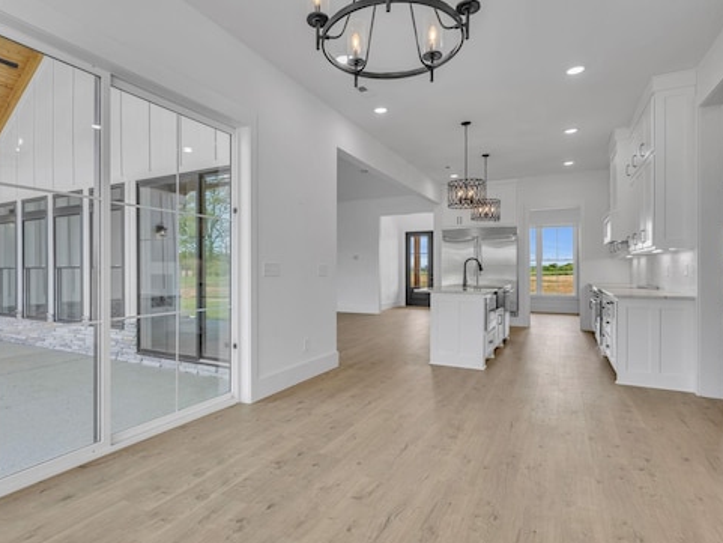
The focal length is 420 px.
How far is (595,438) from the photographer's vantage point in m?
2.97

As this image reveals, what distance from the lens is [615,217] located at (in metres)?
6.16

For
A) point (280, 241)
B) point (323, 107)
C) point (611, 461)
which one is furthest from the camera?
point (323, 107)

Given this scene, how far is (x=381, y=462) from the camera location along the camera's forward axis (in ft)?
8.33

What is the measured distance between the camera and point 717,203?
13.1ft

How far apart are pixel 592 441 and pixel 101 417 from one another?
3202mm

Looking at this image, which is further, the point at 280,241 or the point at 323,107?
the point at 323,107

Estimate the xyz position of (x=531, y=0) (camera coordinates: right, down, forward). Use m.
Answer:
(1.18, -1.89, 3.01)

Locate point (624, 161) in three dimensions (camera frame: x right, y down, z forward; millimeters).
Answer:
(3507, -1468, 5811)

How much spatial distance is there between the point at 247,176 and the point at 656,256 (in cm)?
571

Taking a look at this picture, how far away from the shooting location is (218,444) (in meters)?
2.74

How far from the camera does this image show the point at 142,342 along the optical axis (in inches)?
114

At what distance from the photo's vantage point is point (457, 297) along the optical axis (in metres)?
5.06

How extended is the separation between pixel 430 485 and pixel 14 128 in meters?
2.91

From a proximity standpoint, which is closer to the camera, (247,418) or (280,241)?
(247,418)

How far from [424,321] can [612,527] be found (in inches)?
296

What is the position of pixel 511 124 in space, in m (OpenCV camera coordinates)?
(1.94, -1.92, 5.59)

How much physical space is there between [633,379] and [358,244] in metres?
7.85

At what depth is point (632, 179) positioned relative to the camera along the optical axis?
5.33 metres

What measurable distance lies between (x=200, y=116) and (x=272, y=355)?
7.01ft

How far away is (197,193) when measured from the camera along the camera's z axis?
11.0 feet

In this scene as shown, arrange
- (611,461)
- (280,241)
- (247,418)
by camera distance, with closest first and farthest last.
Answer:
(611,461) → (247,418) → (280,241)

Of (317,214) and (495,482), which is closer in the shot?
(495,482)
